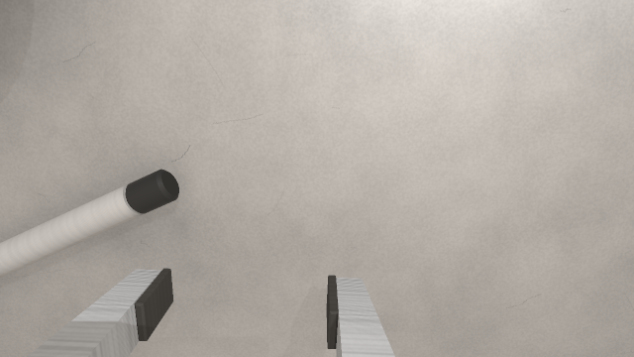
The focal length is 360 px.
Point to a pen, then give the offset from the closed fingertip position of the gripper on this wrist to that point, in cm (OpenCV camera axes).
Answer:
[88,220], offset (-4.6, -2.0, -0.1)

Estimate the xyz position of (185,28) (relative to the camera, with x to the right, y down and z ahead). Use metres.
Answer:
(-0.036, -0.041, 0.098)

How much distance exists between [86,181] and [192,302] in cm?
5.2

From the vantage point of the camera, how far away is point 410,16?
0.096 meters

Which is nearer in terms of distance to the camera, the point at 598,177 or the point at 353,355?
the point at 353,355

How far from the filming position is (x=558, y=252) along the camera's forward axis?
11.3cm

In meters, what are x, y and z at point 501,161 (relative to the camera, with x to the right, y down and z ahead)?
(0.055, -0.005, 0.106)

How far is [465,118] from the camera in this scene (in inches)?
4.04

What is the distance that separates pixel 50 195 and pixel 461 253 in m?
0.131

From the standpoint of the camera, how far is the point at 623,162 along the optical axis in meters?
0.105

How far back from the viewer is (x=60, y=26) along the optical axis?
98mm

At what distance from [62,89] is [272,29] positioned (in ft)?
0.209

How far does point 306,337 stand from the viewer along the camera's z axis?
0.407ft

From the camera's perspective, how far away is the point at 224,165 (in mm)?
108

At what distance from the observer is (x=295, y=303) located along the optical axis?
12.0 centimetres

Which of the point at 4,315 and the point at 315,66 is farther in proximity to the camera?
the point at 4,315

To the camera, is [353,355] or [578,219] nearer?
[353,355]

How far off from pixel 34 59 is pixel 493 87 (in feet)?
0.427
